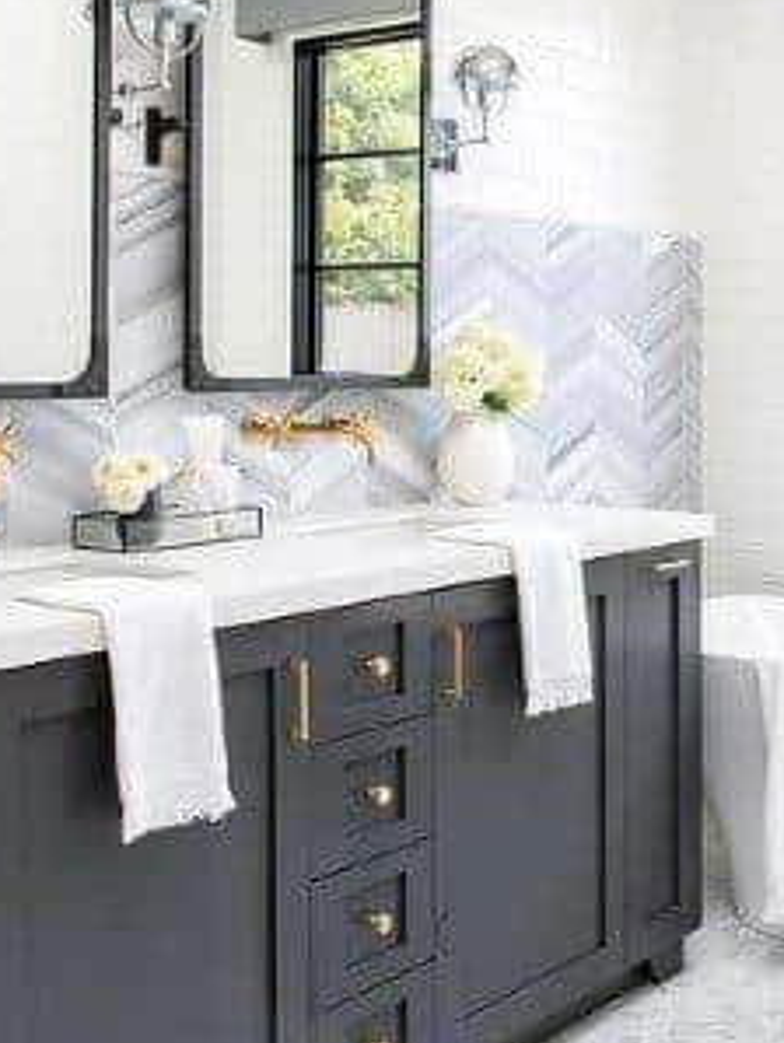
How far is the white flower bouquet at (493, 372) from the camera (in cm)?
338.5
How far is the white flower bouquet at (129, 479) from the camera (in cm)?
262.1
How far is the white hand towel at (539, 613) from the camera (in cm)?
281.2
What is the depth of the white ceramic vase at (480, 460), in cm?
340.0
